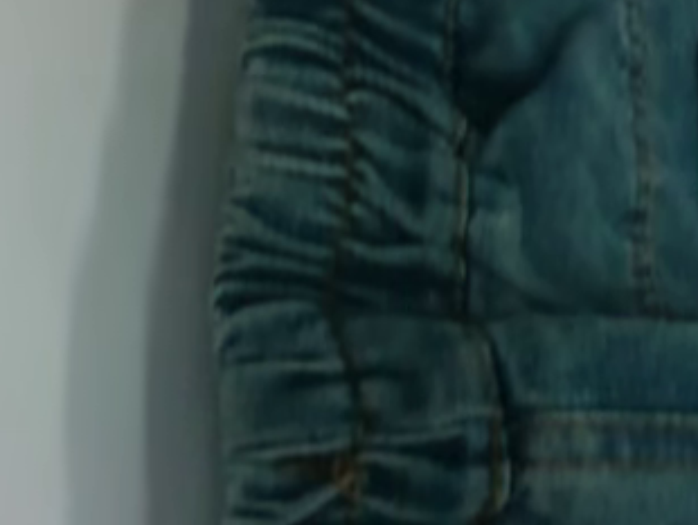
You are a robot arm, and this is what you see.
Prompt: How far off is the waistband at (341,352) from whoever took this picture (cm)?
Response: 23.6 centimetres

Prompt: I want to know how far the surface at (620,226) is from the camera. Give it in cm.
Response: 29.0 centimetres

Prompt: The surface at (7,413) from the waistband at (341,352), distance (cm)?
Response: 5.7 centimetres

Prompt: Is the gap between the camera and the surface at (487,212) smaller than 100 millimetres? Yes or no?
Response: No

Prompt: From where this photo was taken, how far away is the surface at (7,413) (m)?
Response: 0.218 metres

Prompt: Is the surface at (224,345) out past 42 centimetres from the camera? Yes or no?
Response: No

